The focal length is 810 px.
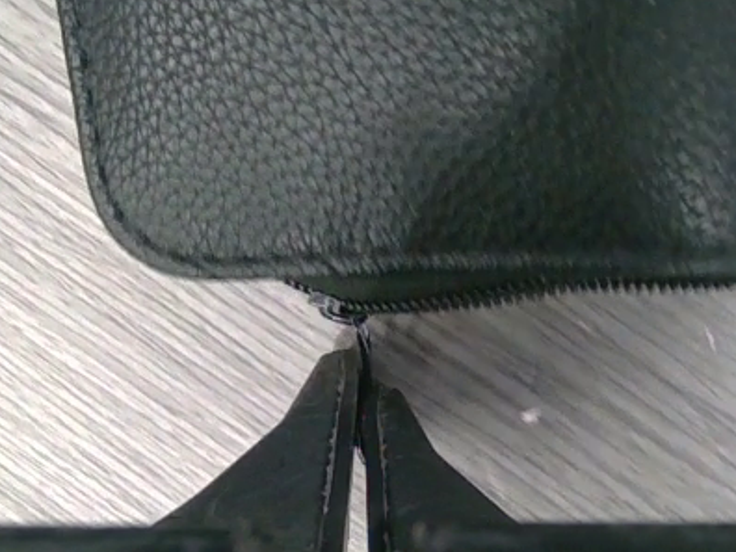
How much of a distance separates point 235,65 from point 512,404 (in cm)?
7.6

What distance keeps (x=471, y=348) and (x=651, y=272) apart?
4.4 cm

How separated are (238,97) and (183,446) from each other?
0.275 feet

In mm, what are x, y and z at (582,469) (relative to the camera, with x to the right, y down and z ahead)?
(39, 35, 144)

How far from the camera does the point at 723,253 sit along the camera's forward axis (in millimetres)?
104

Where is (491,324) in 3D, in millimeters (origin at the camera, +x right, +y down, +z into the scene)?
(22, 9, 141)

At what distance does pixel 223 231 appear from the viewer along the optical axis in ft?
0.380

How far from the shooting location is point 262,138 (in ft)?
0.371

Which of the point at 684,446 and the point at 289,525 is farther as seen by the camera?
the point at 684,446

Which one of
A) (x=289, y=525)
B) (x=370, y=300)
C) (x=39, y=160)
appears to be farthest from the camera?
(x=39, y=160)

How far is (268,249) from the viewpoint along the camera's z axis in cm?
11.6

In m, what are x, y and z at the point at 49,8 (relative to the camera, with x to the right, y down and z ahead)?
(-0.057, -0.047, 0.145)

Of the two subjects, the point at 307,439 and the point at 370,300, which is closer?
the point at 307,439

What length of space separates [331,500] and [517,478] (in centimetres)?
6.8

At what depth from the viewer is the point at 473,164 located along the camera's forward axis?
4.28 inches

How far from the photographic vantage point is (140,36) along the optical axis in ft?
0.373

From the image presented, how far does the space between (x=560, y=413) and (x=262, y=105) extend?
7.5 centimetres

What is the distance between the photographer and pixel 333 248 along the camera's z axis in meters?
0.114

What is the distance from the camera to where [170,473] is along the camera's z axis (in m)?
0.170

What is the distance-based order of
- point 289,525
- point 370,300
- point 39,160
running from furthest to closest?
point 39,160
point 370,300
point 289,525

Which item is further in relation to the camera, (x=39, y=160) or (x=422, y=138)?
(x=39, y=160)

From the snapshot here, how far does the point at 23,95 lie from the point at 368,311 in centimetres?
7.7

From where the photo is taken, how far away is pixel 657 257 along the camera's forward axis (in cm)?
10.5
